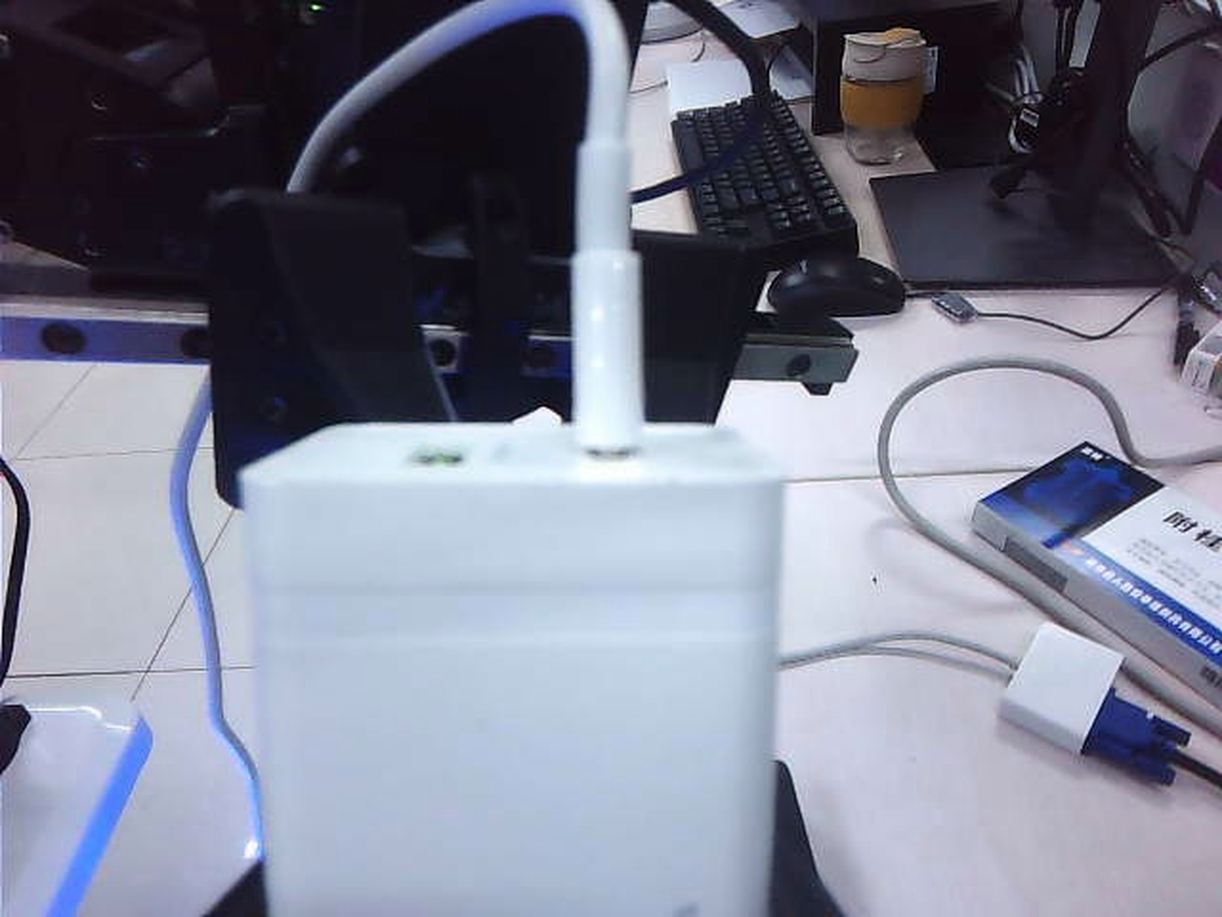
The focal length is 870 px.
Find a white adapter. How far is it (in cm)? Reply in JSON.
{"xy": [516, 639], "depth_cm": 7.0}
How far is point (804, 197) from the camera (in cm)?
83.0
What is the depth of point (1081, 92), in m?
0.722
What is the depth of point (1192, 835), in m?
0.377
